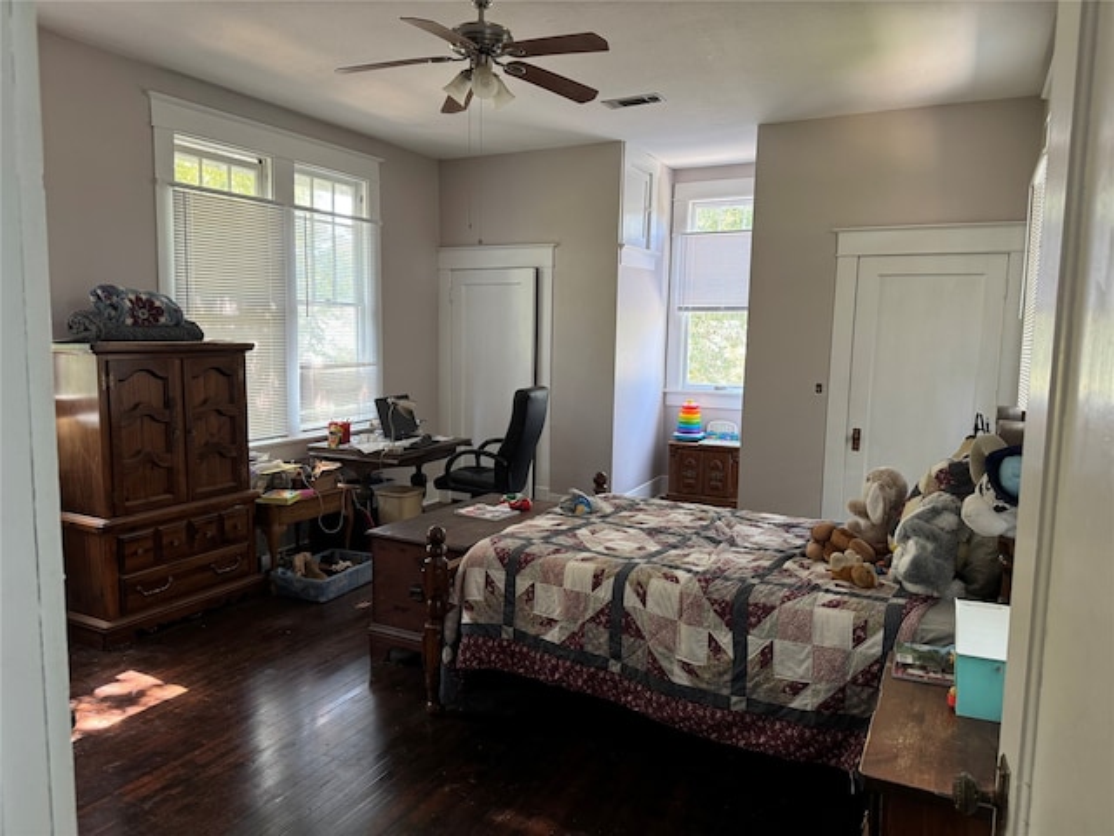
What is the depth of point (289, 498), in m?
4.447
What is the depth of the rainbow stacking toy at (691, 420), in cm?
669.9
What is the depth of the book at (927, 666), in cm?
184.2
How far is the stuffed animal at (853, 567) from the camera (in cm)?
257.2
